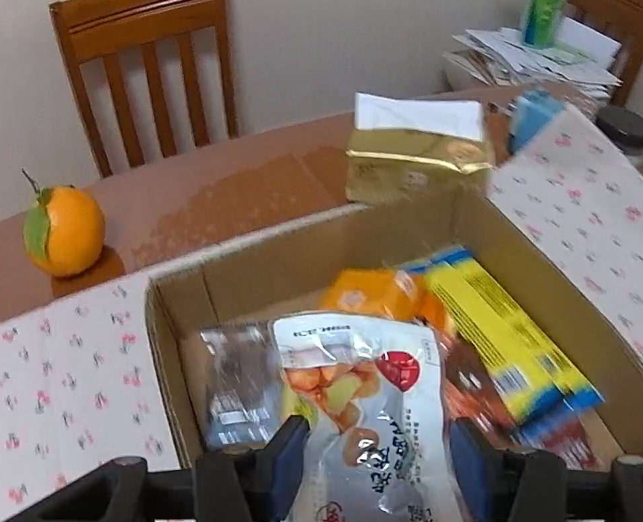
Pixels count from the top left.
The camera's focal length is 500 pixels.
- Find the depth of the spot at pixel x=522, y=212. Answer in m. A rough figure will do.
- 0.46 metres.
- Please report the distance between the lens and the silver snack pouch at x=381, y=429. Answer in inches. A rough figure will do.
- 6 inches.
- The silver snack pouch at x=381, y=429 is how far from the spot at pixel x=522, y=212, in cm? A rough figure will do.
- 38 centimetres.
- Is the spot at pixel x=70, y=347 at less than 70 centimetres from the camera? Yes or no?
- Yes.
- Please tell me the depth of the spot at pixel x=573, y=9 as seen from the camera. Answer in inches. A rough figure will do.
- 48 inches.
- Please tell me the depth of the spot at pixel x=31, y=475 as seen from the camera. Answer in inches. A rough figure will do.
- 11 inches.
